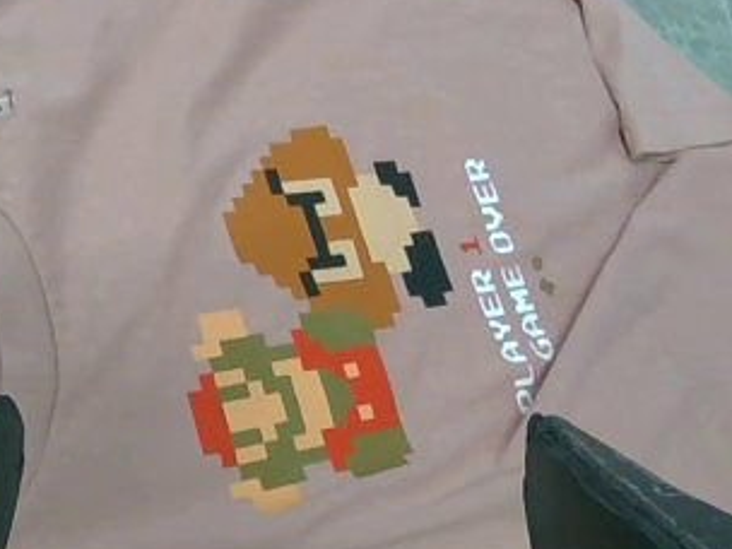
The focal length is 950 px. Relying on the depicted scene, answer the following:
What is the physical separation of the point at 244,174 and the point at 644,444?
25.3 cm

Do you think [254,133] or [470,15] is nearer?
[254,133]

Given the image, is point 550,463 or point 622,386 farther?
point 622,386

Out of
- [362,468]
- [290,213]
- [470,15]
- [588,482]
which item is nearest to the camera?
[588,482]

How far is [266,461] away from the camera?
39.4 centimetres

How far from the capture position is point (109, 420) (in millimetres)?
368

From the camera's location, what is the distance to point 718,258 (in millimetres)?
595

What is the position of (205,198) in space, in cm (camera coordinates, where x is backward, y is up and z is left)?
(-43.1, 3.5, 7.4)

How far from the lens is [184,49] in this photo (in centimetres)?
45.8

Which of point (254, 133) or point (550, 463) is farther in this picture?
point (254, 133)

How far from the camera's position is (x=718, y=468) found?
0.524 metres

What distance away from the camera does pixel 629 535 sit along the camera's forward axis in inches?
3.98

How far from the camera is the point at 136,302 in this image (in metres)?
0.393

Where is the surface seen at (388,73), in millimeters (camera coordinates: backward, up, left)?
(-521, 109, -12)

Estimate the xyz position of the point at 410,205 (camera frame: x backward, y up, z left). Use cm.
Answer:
(-49.0, 3.5, -2.2)

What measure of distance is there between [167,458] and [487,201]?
23.4cm

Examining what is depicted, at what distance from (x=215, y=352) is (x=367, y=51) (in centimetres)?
20.4

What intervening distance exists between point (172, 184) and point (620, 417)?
0.861 ft

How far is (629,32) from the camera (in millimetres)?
640

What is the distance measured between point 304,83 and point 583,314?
19.4 cm

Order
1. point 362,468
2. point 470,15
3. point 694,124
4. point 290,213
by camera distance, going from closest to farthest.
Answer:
1. point 362,468
2. point 290,213
3. point 470,15
4. point 694,124

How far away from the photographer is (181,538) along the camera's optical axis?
1.192 feet

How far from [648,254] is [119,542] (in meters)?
0.355
